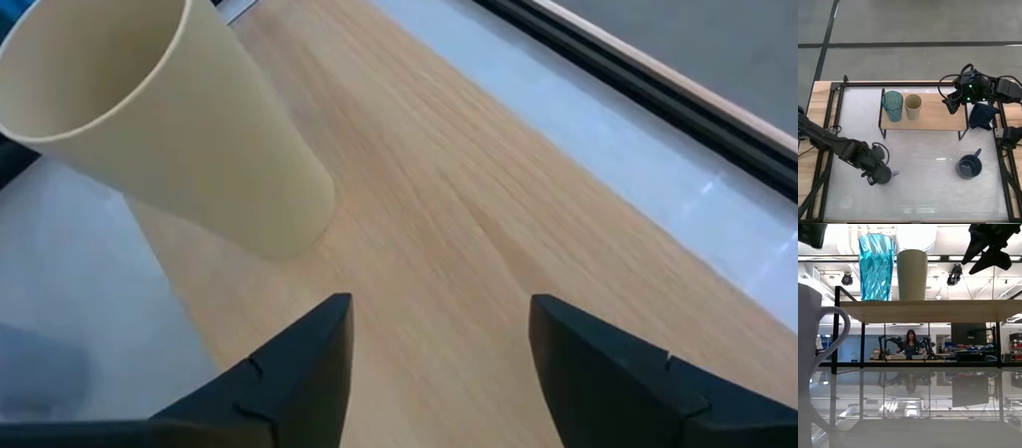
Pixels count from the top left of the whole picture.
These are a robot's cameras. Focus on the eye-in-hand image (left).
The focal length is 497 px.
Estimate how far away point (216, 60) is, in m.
0.158
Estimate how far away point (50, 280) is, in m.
0.485
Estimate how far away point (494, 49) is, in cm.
46.1
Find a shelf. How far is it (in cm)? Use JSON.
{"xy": [532, 247], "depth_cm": 22.2}
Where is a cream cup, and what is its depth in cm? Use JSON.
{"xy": [152, 102], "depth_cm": 14.1}
